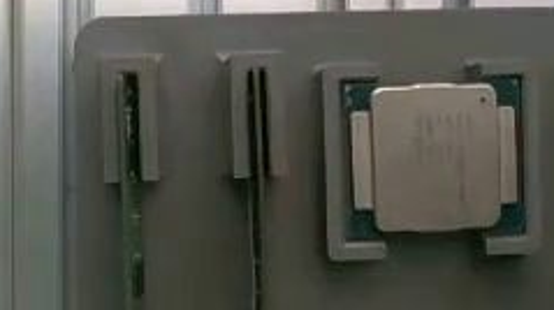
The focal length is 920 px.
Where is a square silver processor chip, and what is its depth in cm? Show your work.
Pixel: (439, 174)
Edge pixels: (436, 84), (436, 230)
Apparent size = 230 - 84 = 146 px
True size: about 4.3 cm
Depth = focal length * true size / apparent size = 920 * 4.3 / 146 = 27.1 cm
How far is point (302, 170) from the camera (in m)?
0.278
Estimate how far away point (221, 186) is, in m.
0.278
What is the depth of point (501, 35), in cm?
28.2
